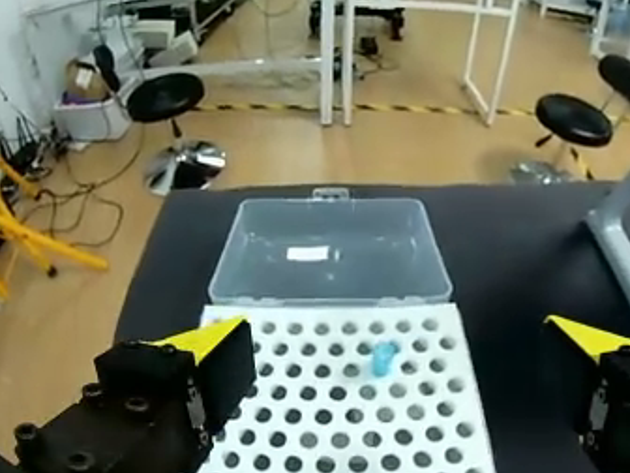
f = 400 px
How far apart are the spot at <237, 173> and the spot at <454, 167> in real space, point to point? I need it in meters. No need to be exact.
0.9m

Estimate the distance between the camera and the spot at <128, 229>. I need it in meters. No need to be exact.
1.4m

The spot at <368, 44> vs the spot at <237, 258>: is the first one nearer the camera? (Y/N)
N

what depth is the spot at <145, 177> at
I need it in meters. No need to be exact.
1.6m

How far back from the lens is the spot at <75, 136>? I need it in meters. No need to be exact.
1.8m

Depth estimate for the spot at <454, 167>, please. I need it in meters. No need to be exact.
1.6m

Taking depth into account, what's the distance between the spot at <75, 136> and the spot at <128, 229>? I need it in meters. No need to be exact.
0.8m

